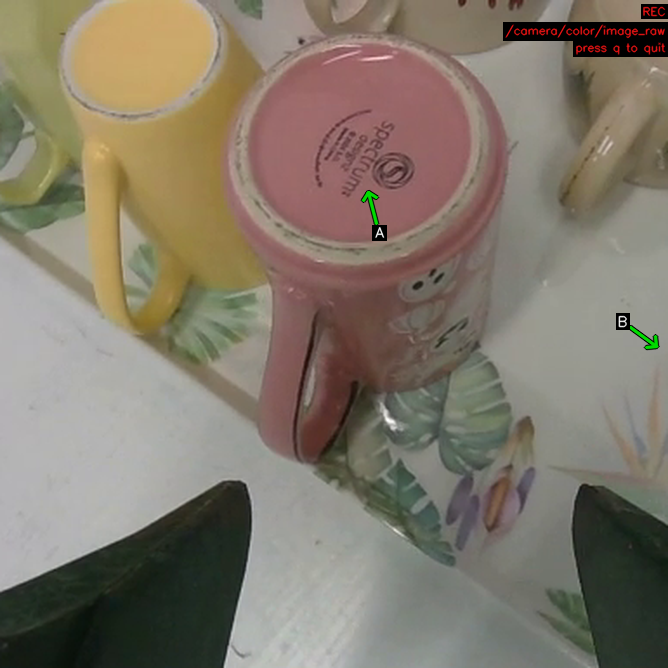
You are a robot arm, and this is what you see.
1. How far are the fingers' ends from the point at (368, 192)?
Right now, the point at (368, 192) is 9 centimeters from the gripper tips.
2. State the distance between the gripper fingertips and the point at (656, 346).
The point at (656, 346) lies roughly 19 centimeters from the fingertips.
